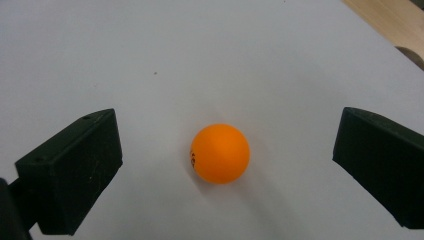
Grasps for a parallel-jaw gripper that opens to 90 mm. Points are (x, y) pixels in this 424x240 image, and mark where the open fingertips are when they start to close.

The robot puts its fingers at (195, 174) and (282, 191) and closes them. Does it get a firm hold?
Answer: No

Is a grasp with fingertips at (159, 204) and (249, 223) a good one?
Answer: No

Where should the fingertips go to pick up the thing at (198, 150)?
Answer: [[180, 139], [257, 176]]

